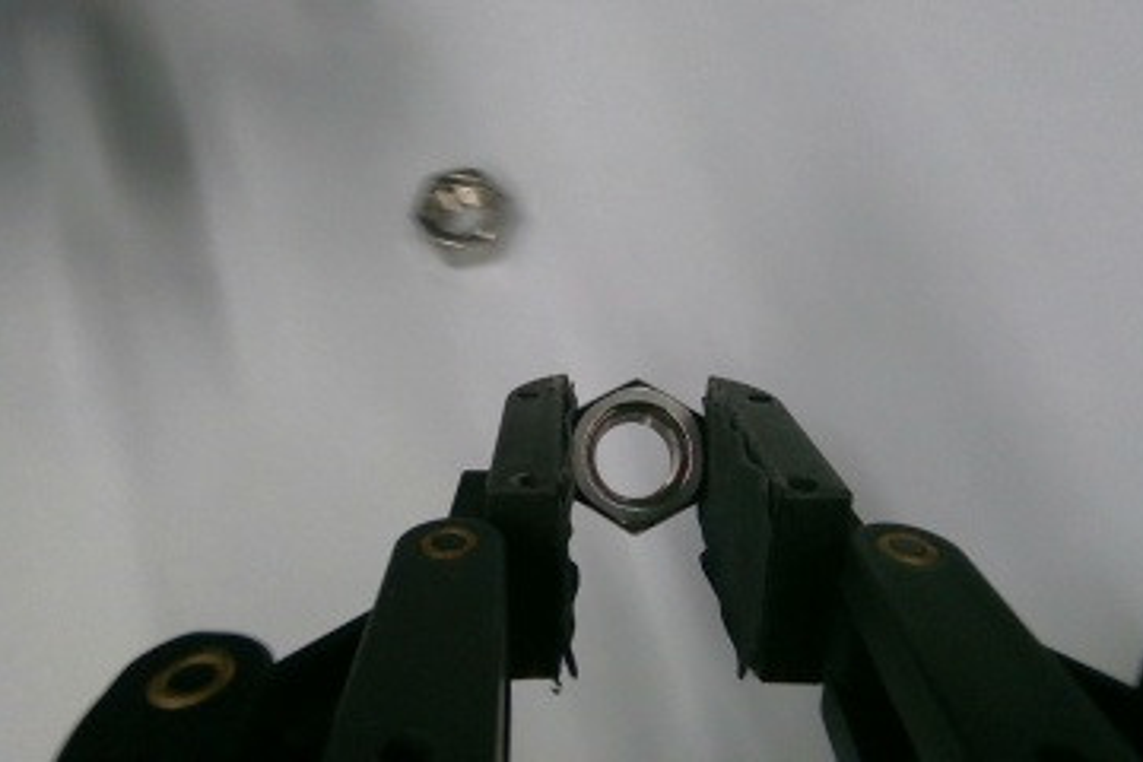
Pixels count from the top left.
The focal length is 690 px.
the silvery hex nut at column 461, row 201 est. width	0.022 m
